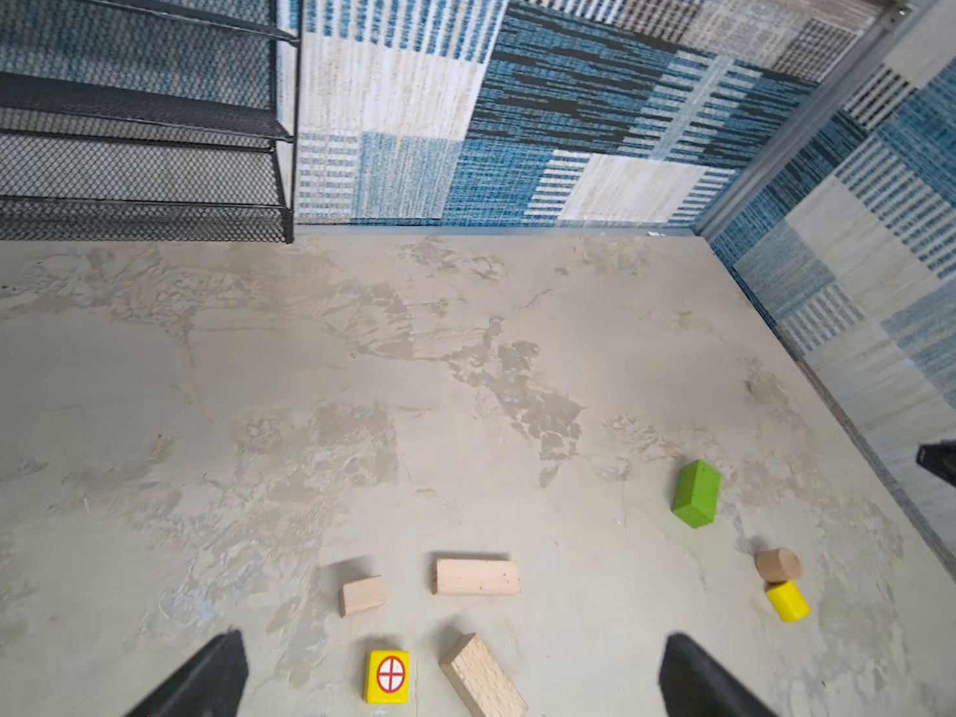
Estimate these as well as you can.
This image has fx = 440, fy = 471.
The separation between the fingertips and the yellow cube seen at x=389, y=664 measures 27.5 cm.
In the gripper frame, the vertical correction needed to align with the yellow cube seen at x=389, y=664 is 23.7 cm down.
